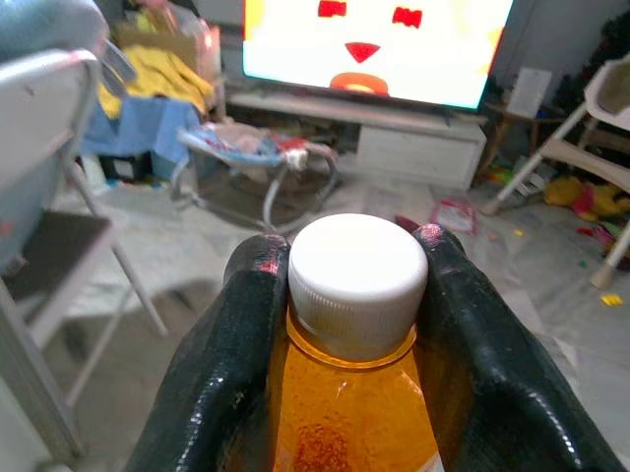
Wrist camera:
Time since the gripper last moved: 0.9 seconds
1. If I drew a straight line from the point at (x=112, y=62) to the orange bottle at (x=354, y=414), how long would it be? Tell me briefly.
~33.9 inches
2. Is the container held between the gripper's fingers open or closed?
It is closed.
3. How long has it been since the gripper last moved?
It has been 0.9 seconds since the gripper last moved.
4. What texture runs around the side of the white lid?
The side of the white lid has fine vertical ridges.
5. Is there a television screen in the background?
Yes, there is a television screen in the background.
6. The orange bottle at (x=354, y=414) or the point at (x=112, y=62): which one is nearer the camera? Answer in a sentence.
The closer one is the orange bottle at (x=354, y=414).
